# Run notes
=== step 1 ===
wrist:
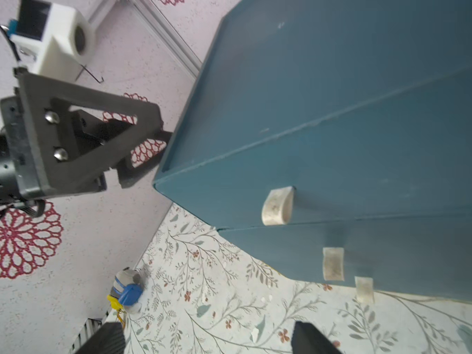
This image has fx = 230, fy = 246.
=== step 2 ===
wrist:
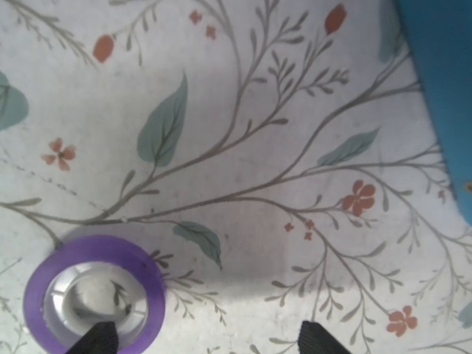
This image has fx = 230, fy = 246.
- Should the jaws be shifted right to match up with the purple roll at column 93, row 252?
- no
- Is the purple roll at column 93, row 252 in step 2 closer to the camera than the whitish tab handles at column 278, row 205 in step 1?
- yes
